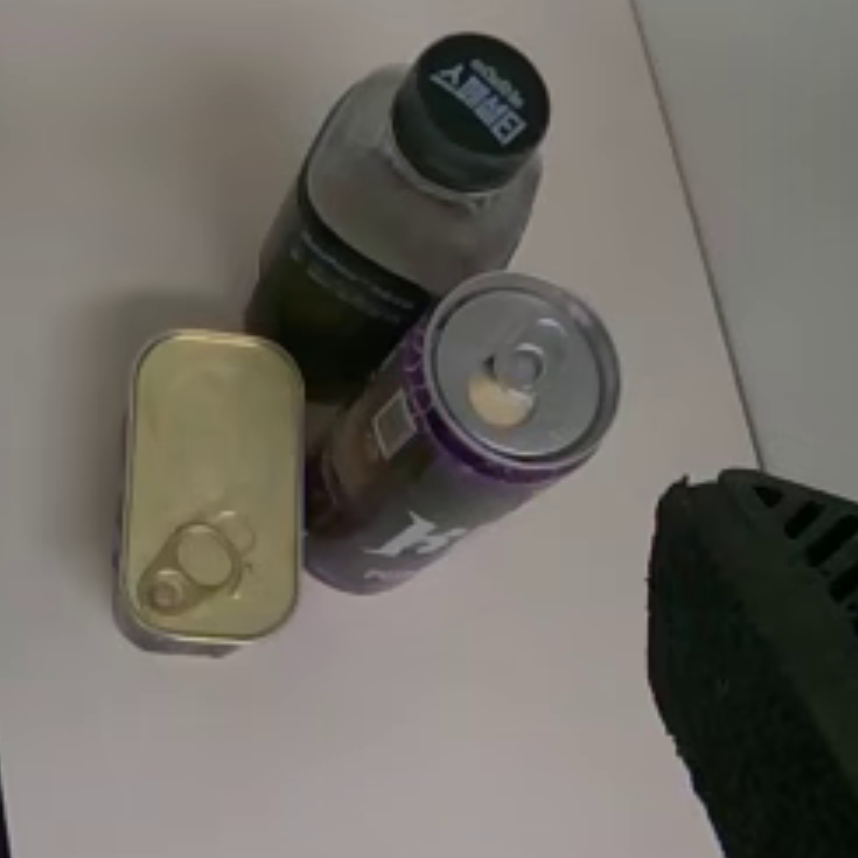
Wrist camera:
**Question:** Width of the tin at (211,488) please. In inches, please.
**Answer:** The width across the tin at (211,488) works out to 2.2 in.

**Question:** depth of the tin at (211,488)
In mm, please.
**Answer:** From the lens, the tin at (211,488) is about 435 mm away.

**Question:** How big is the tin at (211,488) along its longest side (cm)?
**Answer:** The maximum extent of the tin at (211,488) is roughly 10.3 cm.

